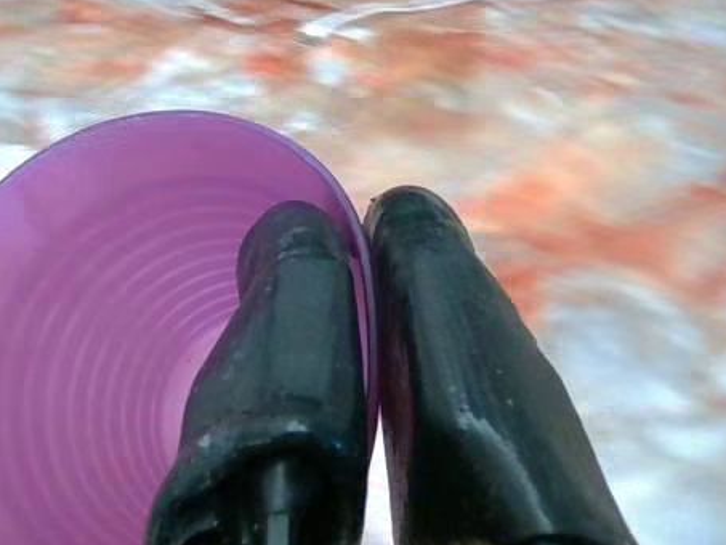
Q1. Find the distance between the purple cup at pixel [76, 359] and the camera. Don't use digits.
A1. twelve centimetres

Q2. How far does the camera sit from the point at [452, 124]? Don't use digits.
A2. forty-three centimetres

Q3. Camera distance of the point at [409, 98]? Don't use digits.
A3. forty-six centimetres

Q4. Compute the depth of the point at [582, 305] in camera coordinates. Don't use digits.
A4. thirty centimetres

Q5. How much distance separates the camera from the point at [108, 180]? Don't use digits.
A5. eleven centimetres

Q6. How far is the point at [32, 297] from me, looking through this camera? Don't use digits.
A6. eleven centimetres

